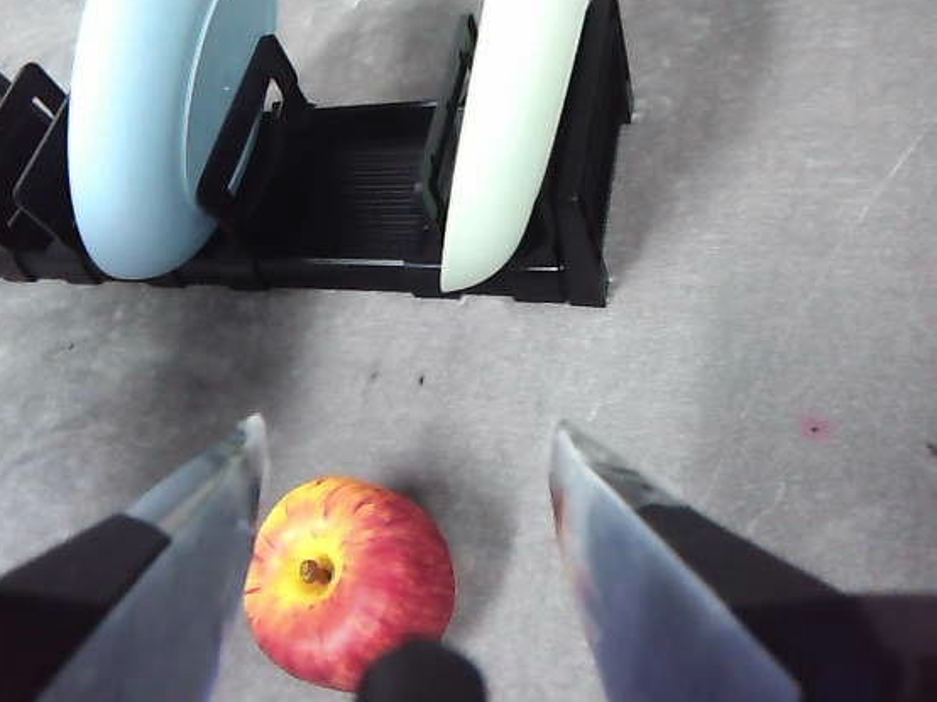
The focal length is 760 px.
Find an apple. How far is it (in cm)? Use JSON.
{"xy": [349, 581], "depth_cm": 24.8}
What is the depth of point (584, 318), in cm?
33.9
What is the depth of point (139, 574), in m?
0.082
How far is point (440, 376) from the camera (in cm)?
34.9
